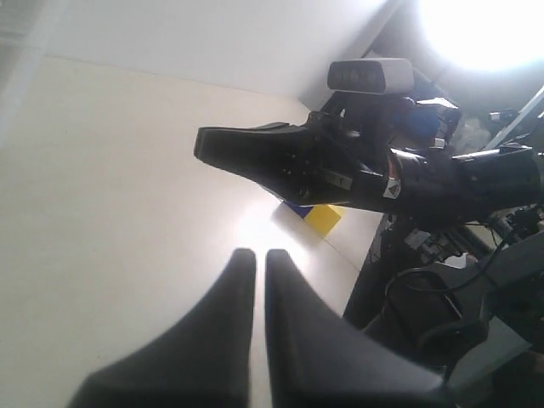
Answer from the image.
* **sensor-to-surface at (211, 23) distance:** 111.7 centimeters
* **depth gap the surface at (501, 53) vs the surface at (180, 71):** 61.1 centimeters
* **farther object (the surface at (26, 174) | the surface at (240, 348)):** the surface at (26, 174)
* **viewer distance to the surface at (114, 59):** 94.4 centimeters
